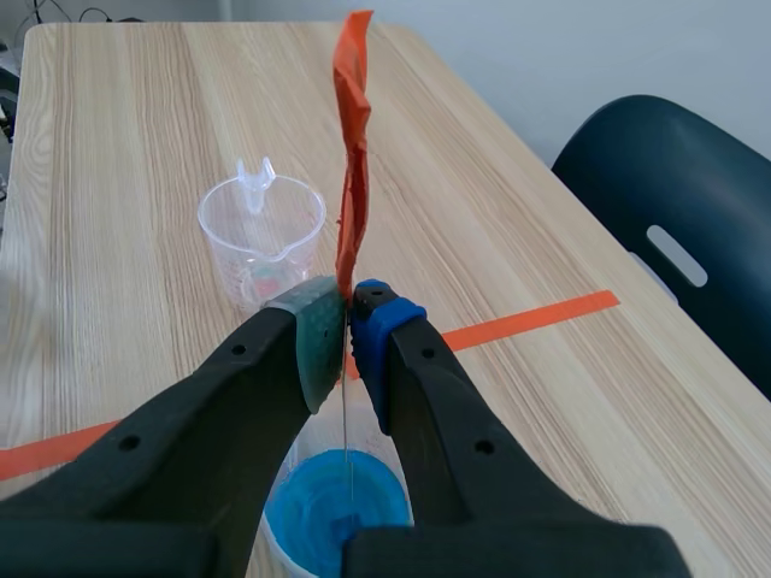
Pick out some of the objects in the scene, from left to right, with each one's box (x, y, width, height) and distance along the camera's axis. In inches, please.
orange tape strip: [0, 290, 619, 190], 11.8 in
clear plastic measuring cup: [198, 158, 127, 154], 16.2 in
cup with blue liquid: [263, 381, 149, 196], 11.7 in
dark blue plastic chair: [553, 96, 218, 301], 25.9 in

